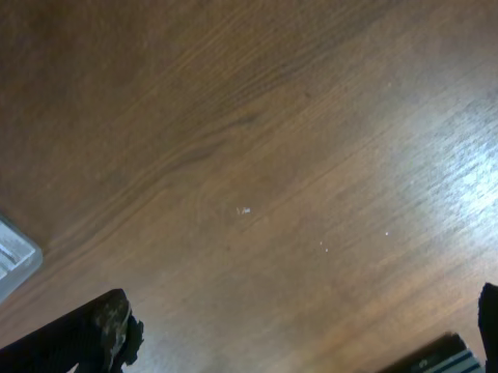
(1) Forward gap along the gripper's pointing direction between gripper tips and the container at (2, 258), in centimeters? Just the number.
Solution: 15.4
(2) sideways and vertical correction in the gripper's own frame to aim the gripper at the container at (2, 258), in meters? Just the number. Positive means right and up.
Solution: -0.242, -0.100
